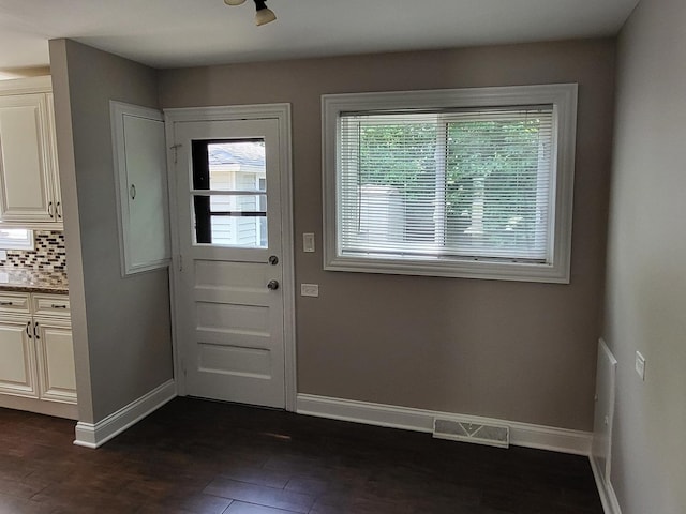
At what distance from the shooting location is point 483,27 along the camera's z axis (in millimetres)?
2668

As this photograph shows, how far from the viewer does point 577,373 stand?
3.06 m

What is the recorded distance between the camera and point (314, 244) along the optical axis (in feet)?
11.4

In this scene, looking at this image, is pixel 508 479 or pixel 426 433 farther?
pixel 426 433

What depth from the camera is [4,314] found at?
3.53 m

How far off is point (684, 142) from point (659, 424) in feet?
3.24

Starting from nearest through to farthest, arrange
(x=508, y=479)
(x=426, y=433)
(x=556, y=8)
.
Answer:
(x=556, y=8)
(x=508, y=479)
(x=426, y=433)

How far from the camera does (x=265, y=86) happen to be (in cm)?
342

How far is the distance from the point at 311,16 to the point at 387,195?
1210mm

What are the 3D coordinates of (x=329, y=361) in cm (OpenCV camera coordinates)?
(-9, 73, 356)

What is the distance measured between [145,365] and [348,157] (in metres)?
2.06

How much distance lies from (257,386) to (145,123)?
6.67 ft

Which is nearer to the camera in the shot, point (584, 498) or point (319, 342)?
point (584, 498)

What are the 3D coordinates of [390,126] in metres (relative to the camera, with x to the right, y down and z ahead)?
(0.31, -0.83, 3.24)

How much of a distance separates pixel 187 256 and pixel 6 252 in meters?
1.60

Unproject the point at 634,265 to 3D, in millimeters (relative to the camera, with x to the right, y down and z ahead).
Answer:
(1288, 36, 2240)

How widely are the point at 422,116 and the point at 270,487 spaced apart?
2.35 metres

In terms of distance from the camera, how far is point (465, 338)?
325 cm

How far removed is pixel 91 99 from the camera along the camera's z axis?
3051 mm

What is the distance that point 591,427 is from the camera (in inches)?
121

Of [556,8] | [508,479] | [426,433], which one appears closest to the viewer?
[556,8]

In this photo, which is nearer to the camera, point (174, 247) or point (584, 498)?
point (584, 498)

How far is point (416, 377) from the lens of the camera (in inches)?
133
